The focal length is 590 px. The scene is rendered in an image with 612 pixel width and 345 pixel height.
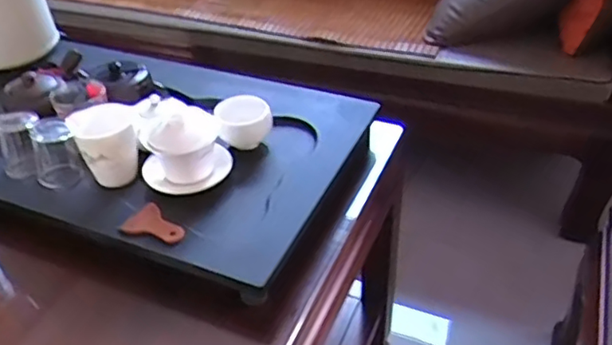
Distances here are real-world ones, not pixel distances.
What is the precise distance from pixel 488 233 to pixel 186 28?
2.673ft

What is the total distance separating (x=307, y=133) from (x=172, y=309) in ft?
0.95

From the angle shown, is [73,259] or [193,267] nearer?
[193,267]

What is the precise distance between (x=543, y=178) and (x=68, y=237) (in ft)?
3.83

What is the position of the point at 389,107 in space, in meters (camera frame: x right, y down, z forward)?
(0.201, -0.157, 1.431)

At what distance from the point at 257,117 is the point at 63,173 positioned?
0.26 meters

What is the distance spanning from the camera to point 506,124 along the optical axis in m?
1.35

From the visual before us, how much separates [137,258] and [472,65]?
88.9 centimetres

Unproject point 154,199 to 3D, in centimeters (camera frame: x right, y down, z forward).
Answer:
(-18.1, 3.2, 71.1)

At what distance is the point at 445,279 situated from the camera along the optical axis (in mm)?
1355

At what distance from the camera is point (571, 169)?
1.41 m

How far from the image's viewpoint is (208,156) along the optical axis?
73.5 centimetres

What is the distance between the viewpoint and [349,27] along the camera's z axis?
54.41 inches

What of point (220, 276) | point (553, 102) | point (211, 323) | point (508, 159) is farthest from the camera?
point (508, 159)

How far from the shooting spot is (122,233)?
26.53 inches

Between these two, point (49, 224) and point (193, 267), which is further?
point (49, 224)

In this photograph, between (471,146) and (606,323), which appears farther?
(471,146)

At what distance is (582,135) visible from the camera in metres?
1.32

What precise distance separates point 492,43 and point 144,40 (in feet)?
2.65

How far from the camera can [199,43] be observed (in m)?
1.37

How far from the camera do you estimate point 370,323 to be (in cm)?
113.7

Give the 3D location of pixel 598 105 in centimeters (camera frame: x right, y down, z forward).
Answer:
(62.2, -14.2, 126.3)

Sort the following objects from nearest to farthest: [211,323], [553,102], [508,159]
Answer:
[211,323] < [553,102] < [508,159]
